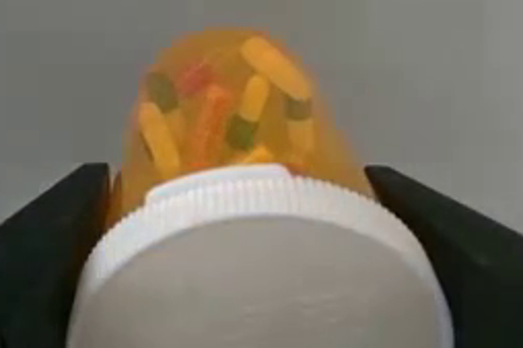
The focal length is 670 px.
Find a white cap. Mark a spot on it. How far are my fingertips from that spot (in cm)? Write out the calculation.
Where the fingertips would meet: pixel (239, 194), depth ≈ 11.0 cm
White cap: pixel (260, 320), depth ≈ 7.1 cm
Ahead = object depth - fingertip depth = 7.1 - 11.0 = -3.9 cm
Right of the fingertips ≈ -0.1 cm
Down from the fingertips ≈ 0.7 cm
Distance = sqrt(ahead^2 + right^2 + down^2) = sqrt((-3.9)^2 + (-0.1)^2 + 0.7^2) = 4.0 cm
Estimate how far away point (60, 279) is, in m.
0.07
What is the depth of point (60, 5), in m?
0.19
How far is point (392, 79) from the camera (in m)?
0.19
